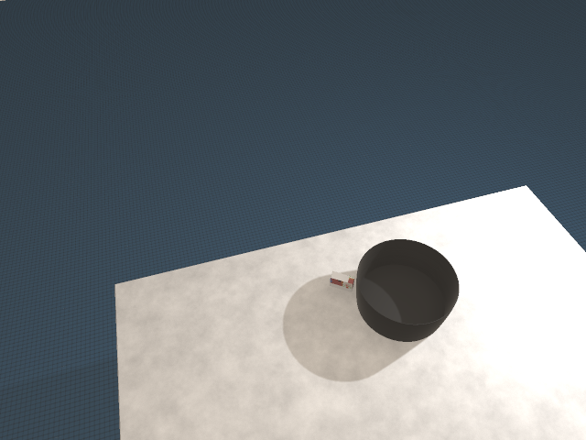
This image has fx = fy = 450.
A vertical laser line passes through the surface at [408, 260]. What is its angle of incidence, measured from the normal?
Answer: 83 degrees.
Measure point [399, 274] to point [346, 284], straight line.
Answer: 14.7 centimeters.
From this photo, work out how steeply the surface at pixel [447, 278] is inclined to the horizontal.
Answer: 86 degrees.
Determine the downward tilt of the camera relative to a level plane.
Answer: 50 degrees.
